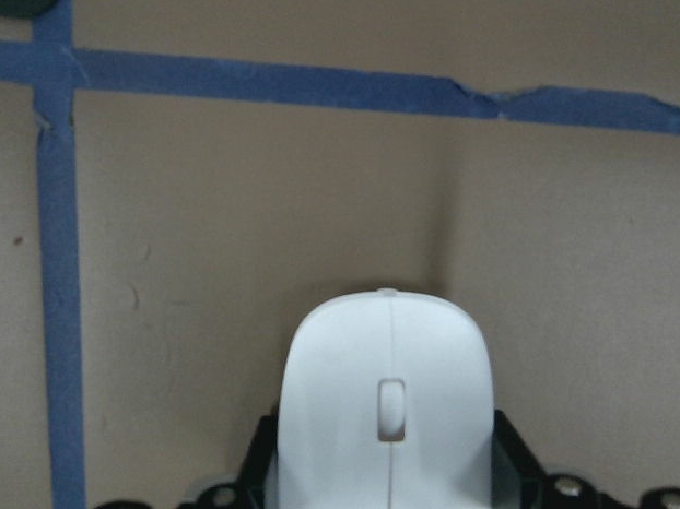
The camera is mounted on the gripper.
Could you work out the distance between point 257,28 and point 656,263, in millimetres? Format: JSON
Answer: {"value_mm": 129}
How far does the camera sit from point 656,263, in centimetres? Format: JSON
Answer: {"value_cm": 14.5}
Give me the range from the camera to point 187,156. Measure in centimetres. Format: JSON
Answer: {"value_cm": 13.5}
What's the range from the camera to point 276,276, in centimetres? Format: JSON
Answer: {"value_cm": 14.3}
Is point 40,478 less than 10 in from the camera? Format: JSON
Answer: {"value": true}
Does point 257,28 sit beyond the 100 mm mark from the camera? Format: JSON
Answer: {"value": true}
